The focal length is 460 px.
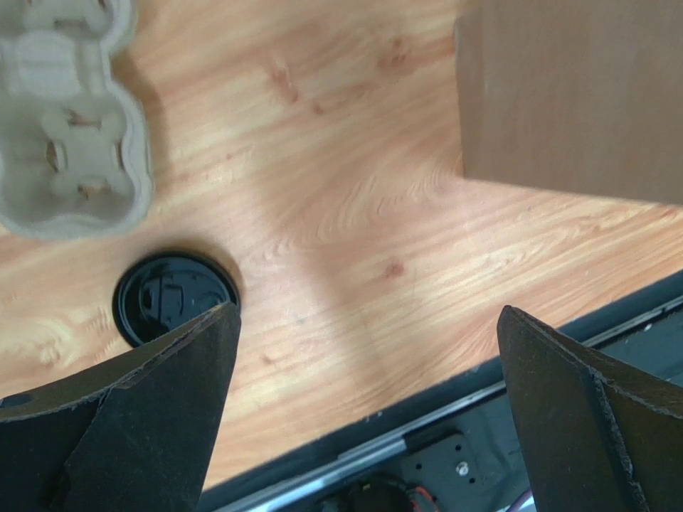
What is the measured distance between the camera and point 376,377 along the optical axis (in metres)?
0.408

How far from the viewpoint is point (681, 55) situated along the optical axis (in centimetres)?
15.0

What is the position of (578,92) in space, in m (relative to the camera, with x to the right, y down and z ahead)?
(0.110, -0.075, 0.206)

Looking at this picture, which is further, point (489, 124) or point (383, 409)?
point (383, 409)

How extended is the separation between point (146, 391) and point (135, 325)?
0.287 metres

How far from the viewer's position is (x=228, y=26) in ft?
1.108

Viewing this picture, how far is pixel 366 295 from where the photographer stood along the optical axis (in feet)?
1.283

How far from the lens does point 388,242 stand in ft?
1.256

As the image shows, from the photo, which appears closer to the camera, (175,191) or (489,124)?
(489,124)

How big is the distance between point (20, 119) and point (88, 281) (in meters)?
0.123

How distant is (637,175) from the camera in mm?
178

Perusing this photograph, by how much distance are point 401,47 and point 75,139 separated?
0.808 ft

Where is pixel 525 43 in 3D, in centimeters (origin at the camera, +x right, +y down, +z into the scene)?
(10.0, -11.6, 24.5)

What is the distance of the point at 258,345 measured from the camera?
1.285ft

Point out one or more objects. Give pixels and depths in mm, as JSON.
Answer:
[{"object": "pulp cup carrier", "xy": [54, 117], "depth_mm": 324}]

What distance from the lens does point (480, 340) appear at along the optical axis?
16.15 inches

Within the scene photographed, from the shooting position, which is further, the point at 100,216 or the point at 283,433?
the point at 283,433

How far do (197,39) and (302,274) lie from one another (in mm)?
190
